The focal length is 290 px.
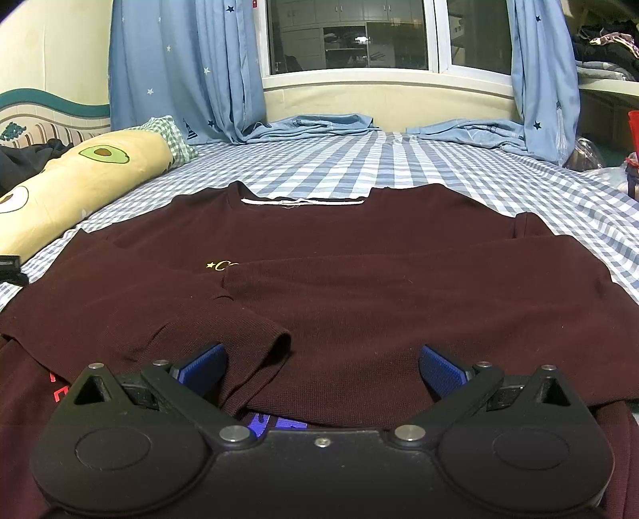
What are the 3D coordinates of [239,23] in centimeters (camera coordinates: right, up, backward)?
(-34.5, 103.0, -86.6)

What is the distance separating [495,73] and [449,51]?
0.760ft

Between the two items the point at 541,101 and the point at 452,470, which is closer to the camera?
the point at 452,470

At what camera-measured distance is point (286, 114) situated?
1210 mm

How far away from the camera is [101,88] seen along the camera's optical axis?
3.422ft

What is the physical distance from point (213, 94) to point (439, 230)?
120.5cm

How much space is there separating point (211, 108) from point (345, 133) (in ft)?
1.995

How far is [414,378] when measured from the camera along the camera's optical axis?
14.3 centimetres

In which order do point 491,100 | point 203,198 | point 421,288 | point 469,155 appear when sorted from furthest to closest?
point 491,100 > point 469,155 > point 203,198 > point 421,288

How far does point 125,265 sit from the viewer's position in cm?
26.5

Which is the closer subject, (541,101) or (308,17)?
(541,101)

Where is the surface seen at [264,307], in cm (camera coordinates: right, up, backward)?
(-4.0, -2.3, -20.1)

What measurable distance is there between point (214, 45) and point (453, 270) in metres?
1.291

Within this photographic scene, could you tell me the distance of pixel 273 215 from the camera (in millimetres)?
359

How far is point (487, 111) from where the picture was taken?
102.0cm

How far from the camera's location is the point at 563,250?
215 millimetres

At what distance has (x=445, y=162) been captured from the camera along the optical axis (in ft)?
2.043

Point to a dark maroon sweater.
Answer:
(340, 248)

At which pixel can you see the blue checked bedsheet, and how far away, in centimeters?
(399, 159), 65.1 centimeters
